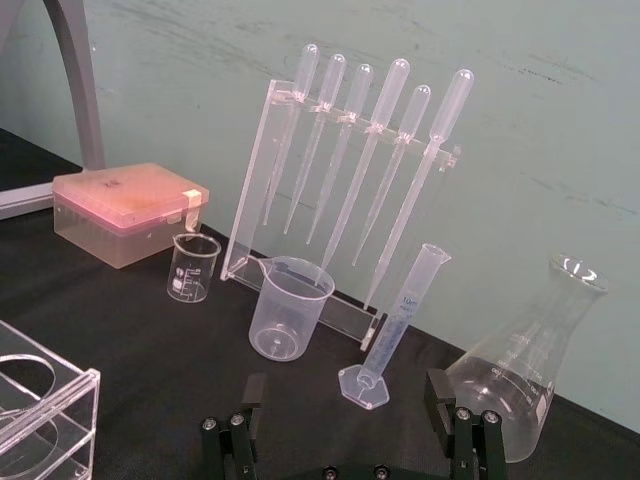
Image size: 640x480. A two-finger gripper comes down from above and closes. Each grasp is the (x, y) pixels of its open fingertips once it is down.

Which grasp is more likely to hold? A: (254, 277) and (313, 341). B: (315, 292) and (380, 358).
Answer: A

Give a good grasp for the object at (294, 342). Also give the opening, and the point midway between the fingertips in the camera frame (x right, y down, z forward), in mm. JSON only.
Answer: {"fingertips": [[236, 287], [334, 322]], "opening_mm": 84, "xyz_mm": [-31, 47, 315]}

